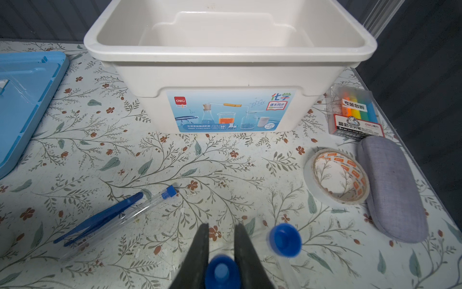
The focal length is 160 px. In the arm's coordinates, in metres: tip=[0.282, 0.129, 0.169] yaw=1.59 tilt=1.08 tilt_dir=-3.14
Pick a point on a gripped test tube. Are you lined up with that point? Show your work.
Gripped test tube: at (222, 272)
Where the gripper would land if it went straight down: (218, 249)
Gap right in the picture ≈ 0.001 m
Gap up in the picture ≈ -0.016 m
Picture right, in the arm's axes = (cos(yaw), sin(yaw)) = (cos(1.59), sin(1.59)) = (-0.019, 1.000)
Picture up, in the arm's axes = (-sin(yaw), cos(yaw)) = (-1.000, -0.019)
Move = gap right · picture right + gap up · picture up = 0.001 · (-0.019, 1.000) + (-0.016) · (-1.000, -0.019) = (0.016, 0.001) m
Target = tip + move = (0.282, 0.129) + (0.016, 0.001) = (0.298, 0.130) m
Length of the move = √(0.016² + 0.001²) = 0.016 m
Lined up (within 0.02 m)? 0.016 < 0.02, so yes
